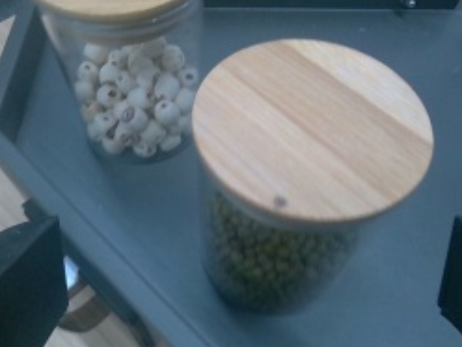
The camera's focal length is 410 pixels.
If you extend the line from the bean jar near (123, 23) through the wooden lid near (312, 127) beyond the wooden lid near (312, 127), does it keep heading right or left horizontally? right
To make the bean jar near (123, 23) bump the wooden lid near (312, 127) by a sideways shove, should the shove go leftward or rightward, as the camera sees it? rightward
